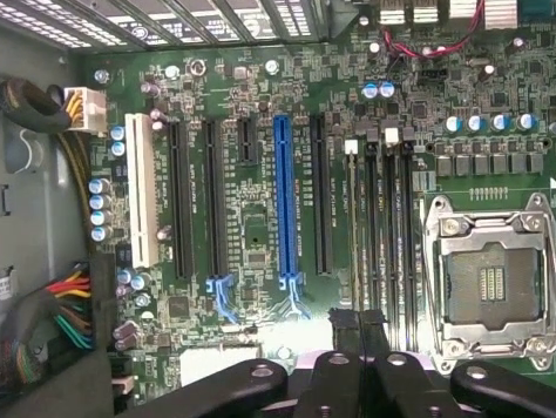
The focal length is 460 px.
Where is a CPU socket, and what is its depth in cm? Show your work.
Pixel: (497, 304)
Endpoints: (493, 212), (498, 356)
Size in the image = sqrt((498 - 493)^2 + (356 - 212)^2) = 144 px
True size: about 8.3 cm
Distance = focal length * true size / size in the image = 460 * 8.3 / 144 = 26.5 cm
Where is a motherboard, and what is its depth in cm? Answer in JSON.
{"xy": [278, 184], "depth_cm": 25.9}
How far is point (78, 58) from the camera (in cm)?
26.7
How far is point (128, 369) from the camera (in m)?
0.27
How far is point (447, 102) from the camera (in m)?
0.27
